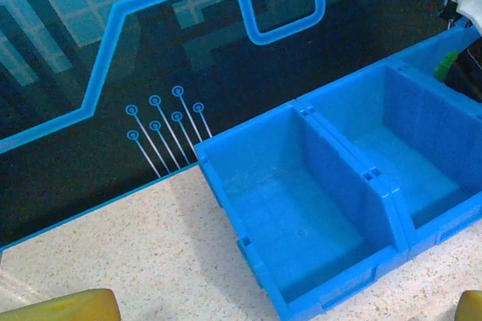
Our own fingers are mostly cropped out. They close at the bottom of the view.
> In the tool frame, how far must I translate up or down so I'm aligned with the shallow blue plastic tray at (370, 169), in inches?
down by 3.0 inches
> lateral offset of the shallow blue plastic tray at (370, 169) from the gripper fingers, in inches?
right by 3.5 inches
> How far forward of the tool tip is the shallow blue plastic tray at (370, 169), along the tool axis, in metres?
about 0.262 metres
